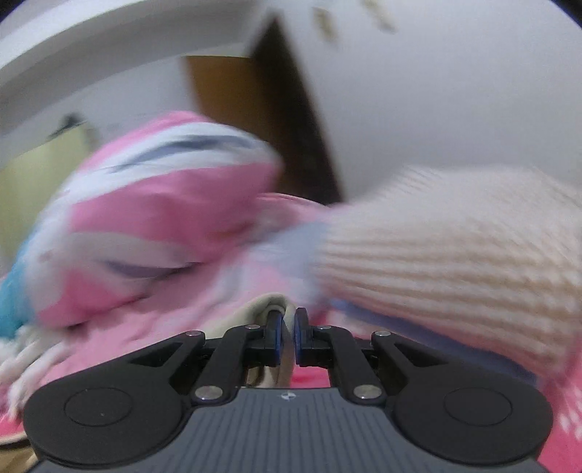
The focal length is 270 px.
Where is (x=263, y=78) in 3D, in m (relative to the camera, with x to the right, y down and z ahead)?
(-0.260, -1.608, 2.219)

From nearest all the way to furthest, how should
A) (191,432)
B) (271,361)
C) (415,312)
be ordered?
1. (191,432)
2. (271,361)
3. (415,312)

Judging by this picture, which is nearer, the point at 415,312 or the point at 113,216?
the point at 415,312

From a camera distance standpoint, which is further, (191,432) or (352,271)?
(352,271)

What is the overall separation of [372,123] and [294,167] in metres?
1.126

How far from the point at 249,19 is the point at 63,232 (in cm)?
262.7

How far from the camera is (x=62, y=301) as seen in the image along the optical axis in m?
0.453

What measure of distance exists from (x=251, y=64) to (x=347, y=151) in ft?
4.673

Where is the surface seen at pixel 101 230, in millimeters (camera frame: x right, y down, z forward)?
(-349, -32, 414)

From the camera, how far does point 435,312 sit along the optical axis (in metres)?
0.169

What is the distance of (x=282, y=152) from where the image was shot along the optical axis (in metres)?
2.431

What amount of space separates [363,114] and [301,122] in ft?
2.396

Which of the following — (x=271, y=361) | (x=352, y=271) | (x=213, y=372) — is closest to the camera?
(x=213, y=372)

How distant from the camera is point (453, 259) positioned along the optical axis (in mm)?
162

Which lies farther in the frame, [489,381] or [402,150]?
[402,150]

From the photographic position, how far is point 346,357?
0.074 meters

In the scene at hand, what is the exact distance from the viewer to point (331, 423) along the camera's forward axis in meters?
0.049

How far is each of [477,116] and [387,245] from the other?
1.112 m

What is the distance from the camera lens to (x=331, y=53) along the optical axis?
1.394 metres

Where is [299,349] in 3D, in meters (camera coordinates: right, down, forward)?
(0.003, 0.035, 0.090)

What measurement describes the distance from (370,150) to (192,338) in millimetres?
1684

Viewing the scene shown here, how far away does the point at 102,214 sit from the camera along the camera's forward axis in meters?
0.408

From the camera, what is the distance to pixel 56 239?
15.67 inches
